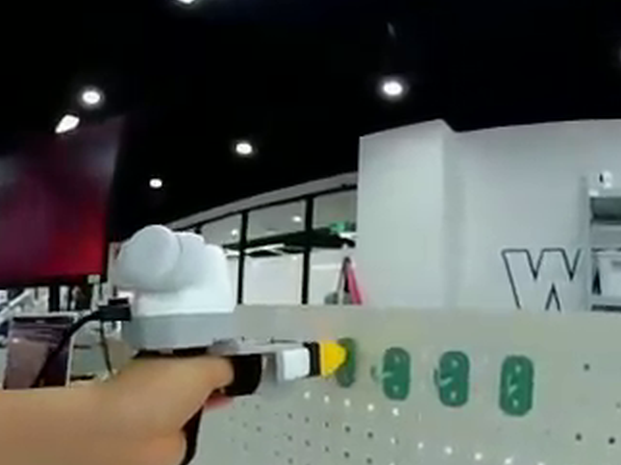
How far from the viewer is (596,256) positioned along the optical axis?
5.570 feet

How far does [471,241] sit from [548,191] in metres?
0.664

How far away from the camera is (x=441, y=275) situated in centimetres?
255.0

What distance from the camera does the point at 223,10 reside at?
2599 millimetres

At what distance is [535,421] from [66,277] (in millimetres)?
830

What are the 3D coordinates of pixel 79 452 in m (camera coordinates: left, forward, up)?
(0.130, 0.170, -0.106)

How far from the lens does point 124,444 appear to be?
18.7 centimetres

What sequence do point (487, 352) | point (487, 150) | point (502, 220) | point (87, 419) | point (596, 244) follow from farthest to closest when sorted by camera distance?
1. point (487, 150)
2. point (502, 220)
3. point (596, 244)
4. point (487, 352)
5. point (87, 419)

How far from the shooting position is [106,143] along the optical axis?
75.6 centimetres

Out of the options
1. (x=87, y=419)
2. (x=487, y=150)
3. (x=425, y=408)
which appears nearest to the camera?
(x=87, y=419)

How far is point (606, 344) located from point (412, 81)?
3.228 m

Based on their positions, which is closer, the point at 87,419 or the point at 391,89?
the point at 87,419

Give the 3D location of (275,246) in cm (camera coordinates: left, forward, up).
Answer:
(39.5, 467.2, -15.9)

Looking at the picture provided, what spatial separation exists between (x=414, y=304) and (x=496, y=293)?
57.7 cm

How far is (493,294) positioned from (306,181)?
99.66 inches

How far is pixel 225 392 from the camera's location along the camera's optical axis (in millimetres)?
254

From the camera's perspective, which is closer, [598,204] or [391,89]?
[598,204]

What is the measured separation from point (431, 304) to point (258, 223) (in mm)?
2859

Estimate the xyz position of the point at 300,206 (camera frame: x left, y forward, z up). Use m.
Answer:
(0.109, 4.539, 0.292)

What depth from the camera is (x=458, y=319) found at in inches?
11.51

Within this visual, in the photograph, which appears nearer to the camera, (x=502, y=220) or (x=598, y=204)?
(x=598, y=204)

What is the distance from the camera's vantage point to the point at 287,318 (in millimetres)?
413

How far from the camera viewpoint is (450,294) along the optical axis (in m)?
2.626
